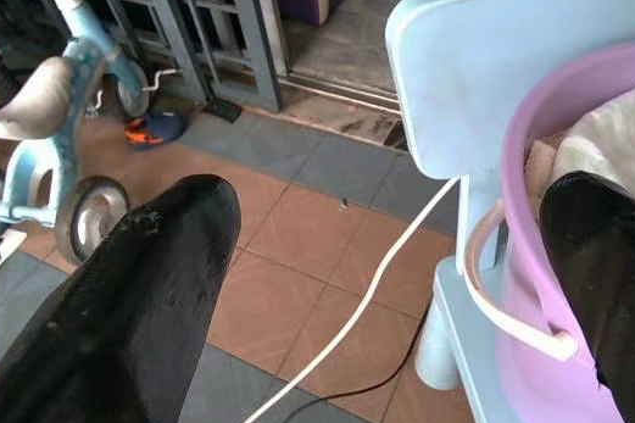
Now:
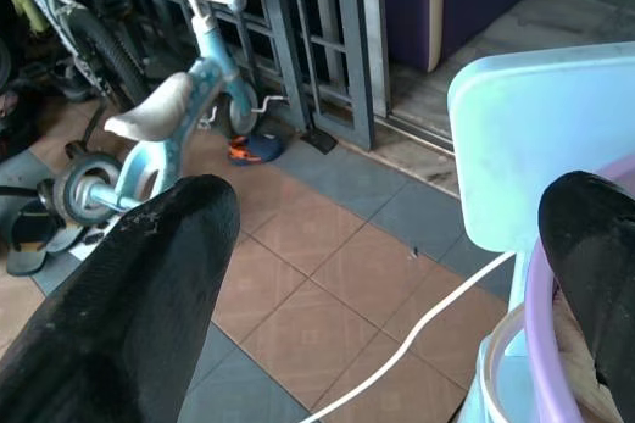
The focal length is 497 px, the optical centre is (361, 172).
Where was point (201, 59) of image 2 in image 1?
[74, 39]
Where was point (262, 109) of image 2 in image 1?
[154, 86]
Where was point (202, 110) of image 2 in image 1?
[88, 96]
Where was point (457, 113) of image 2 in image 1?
[400, 50]
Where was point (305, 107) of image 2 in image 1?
[201, 78]
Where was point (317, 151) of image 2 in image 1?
[223, 122]
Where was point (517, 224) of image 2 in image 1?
[465, 148]
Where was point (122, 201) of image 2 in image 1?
[15, 211]
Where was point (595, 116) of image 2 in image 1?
[527, 33]
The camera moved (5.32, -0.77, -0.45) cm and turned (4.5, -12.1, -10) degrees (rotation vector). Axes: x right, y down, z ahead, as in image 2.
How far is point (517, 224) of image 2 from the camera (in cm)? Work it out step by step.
In image 1: (465, 148)
Lens distortion: small
With the camera's turn undone = (465, 148) rotated by (-4.5, 12.1, 10) degrees = (580, 216)
Parallax in x = 580 - 517 = 63 px
Pixels from centre = 580 - 361 = 219 px
Depth = (focal length × move right - pixels from centre × move ahead) / parallax = (497 × 5.32 - 219 × (-0.45)) / 63 = (2644.04 - (-98.55)) / 63 = 2742.59 / 63 = 43.5 cm
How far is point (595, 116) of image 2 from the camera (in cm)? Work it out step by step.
In image 1: (527, 33)
Lens distortion: small
With the camera's turn undone = (527, 33) rotated by (-4.5, 12.1, 10) degrees = (671, 105)
Parallax in x = 671 - 595 = 76 px
Pixels from centre = 671 - 361 = 310 px
Depth = (focal length × move right - pixels from centre × move ahead) / parallax = (497 × 5.32 - 310 × (-0.45)) / 76 = (2644.04 - (-139.5)) / 76 = 2783.54 / 76 = 36.6 cm
